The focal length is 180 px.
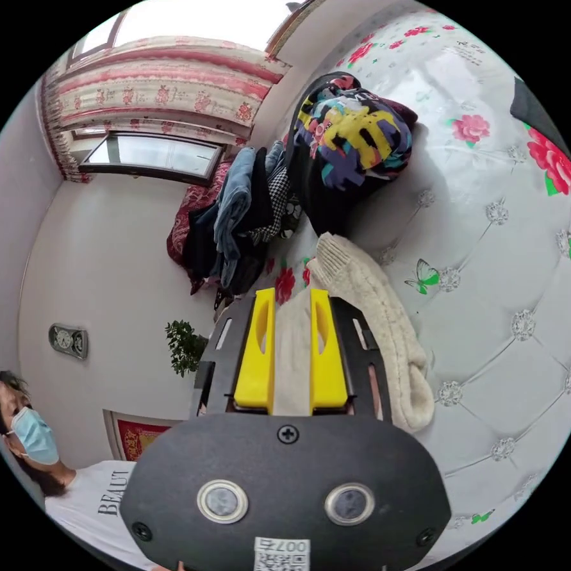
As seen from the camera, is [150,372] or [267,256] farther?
[150,372]

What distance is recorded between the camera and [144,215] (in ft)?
4.959

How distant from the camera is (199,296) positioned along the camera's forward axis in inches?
66.41

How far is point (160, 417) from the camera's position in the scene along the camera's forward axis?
3.867ft

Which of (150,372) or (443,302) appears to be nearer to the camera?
(443,302)

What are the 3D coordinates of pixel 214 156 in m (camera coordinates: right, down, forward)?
(-0.740, -1.365, 1.540)

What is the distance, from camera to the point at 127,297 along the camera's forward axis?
1.325m

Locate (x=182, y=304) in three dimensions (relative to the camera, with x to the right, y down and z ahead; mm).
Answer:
(-1012, 175, 1599)

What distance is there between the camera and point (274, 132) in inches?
52.27

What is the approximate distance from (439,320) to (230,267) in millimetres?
951

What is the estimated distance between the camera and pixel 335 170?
248mm

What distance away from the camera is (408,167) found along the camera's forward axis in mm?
269

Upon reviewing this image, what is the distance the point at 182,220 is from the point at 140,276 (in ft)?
2.327

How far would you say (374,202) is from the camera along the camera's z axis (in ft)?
1.143

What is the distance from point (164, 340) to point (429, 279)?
1897 millimetres

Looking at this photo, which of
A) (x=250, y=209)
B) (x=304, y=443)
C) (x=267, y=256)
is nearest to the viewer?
(x=304, y=443)

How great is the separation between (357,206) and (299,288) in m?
0.295

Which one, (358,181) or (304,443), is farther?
(358,181)

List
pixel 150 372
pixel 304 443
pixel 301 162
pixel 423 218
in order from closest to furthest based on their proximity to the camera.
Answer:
pixel 304 443, pixel 423 218, pixel 301 162, pixel 150 372

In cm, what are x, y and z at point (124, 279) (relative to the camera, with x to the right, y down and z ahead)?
(-156.6, -8.3, 133.7)

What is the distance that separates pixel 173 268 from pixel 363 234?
5.939 ft

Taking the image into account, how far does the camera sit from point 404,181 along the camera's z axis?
27.9 centimetres

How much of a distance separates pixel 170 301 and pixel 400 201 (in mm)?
1871
